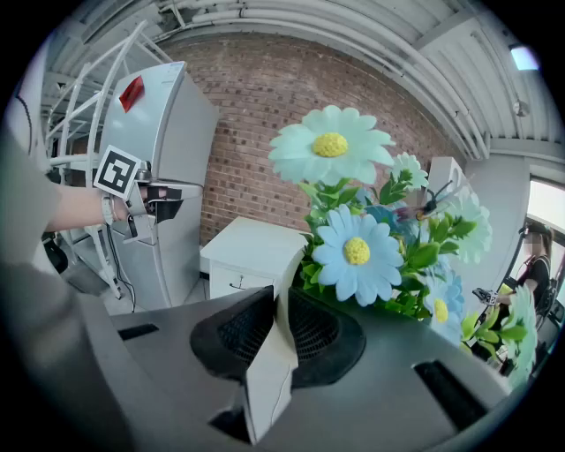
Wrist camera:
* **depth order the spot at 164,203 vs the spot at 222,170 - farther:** The spot at 222,170.
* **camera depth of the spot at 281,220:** 43 inches.
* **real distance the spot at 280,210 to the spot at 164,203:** 35 inches.
